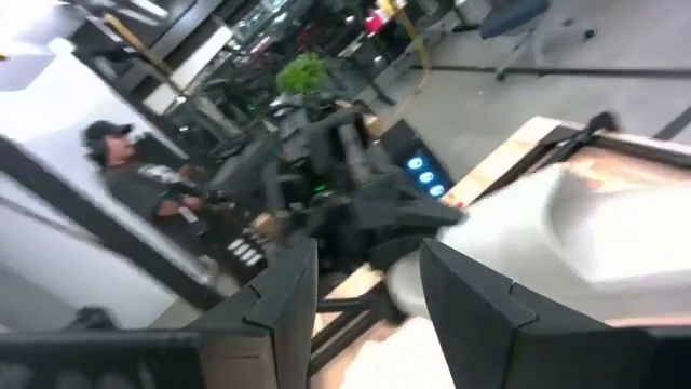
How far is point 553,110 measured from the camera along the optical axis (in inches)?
86.78

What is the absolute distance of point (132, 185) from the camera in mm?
1930

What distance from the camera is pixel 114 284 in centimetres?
374.6

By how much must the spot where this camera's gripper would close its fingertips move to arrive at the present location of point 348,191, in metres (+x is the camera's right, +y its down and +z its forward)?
(-0.007, -0.019, 0.171)

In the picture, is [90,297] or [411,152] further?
[90,297]

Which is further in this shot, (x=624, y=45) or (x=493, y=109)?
(x=493, y=109)

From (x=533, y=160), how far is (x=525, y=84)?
7.429ft

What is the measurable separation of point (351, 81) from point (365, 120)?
4.464 m

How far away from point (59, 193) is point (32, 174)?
0.042 m

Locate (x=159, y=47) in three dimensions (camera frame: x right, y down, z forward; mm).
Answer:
(-2251, -1782, 4275)

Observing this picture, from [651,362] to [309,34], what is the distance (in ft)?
15.558

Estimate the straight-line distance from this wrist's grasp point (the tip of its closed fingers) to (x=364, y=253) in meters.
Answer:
0.183

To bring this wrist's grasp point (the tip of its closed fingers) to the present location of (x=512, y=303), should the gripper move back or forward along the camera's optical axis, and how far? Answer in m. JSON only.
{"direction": "back", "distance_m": 0.045}

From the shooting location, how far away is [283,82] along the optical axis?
1782 millimetres

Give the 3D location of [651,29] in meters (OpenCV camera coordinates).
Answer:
(1.873, -0.989, 2.122)

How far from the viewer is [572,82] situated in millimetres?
2275

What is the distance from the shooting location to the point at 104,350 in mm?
35

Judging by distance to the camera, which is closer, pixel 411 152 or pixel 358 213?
pixel 358 213

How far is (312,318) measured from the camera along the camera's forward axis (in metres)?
0.095

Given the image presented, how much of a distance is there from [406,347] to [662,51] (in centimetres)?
237.8

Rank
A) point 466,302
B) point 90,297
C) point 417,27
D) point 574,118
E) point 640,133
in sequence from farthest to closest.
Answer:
point 417,27 > point 90,297 > point 574,118 > point 640,133 > point 466,302

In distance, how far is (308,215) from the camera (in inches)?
11.30

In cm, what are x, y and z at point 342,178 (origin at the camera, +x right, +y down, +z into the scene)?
(0.0, -1.1, 28.0)

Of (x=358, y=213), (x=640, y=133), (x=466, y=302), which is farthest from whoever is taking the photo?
(x=640, y=133)

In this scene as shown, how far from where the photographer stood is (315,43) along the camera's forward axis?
4343 mm

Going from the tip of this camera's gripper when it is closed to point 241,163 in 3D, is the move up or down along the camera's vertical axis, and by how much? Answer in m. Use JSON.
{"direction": "up", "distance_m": 0.045}
